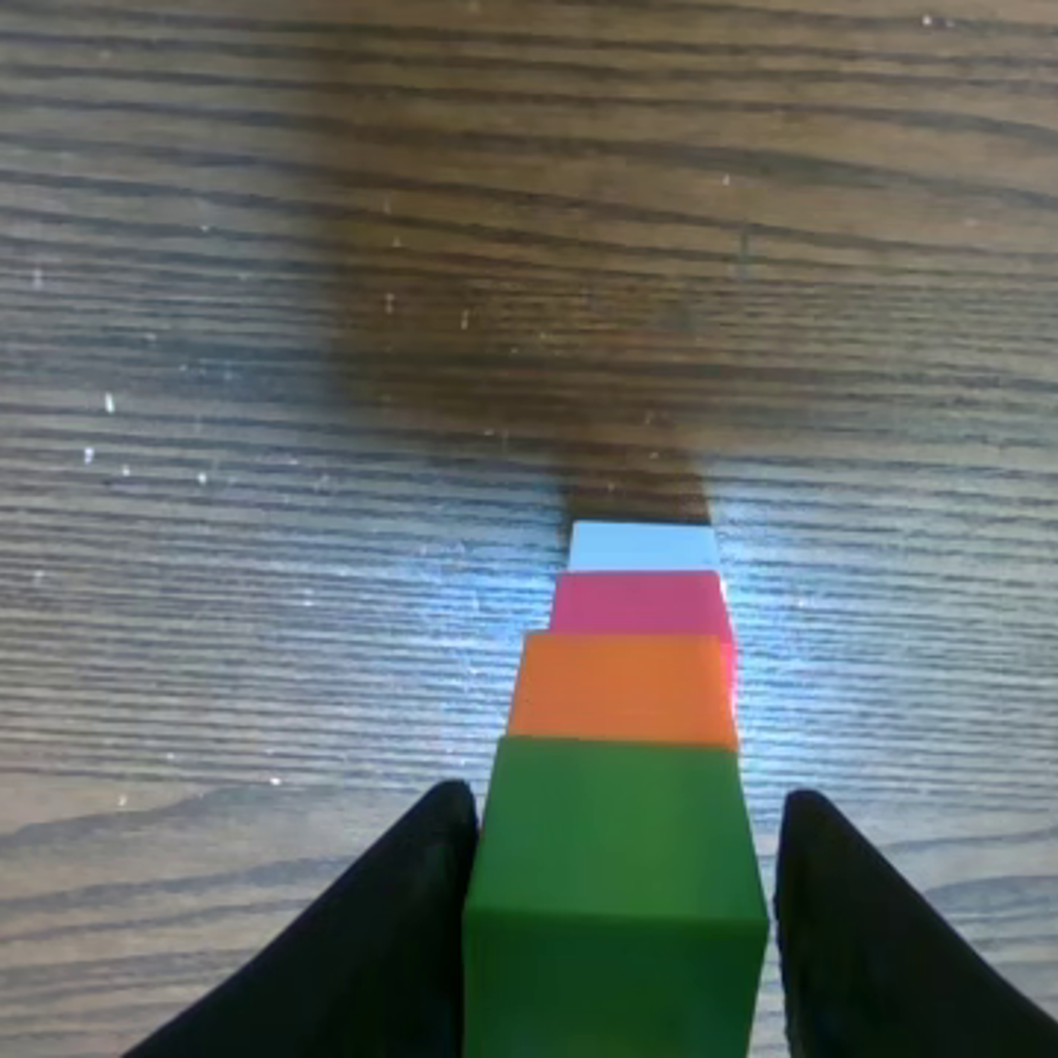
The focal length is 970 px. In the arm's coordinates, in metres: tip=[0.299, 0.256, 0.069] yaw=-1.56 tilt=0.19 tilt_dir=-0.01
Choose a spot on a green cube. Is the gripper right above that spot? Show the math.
Green cube: at (615, 921)
Where the gripper would land: (625, 834)
Error right in the picture ≈ -0.001 m
Error up in the picture ≈ 0.007 m (measured parallel to the ground, though from here the point appears below the landing spot)
Picture right, in the arm's axes = (cos(yaw), sin(yaw)) = (cos(-1.56), sin(-1.56)) = (0.011, -1.000)
Picture up, in the arm's axes = (-sin(yaw), cos(yaw)) = (1.000, 0.011)
Move = error right * picture right + error up * picture up = -0.001 * (0.011, -1.000) + 0.007 * (1.000, 0.011) = (0.007, 0.001) m
New position = tip + move = (0.299, 0.256) + (0.007, 0.001) = (0.306, 0.257) m
Length of the move = sqrt(0.007^2 + 0.001^2) = 0.007 m
Lined up (within 0.02 m)? 0.007 < 0.02, so yes
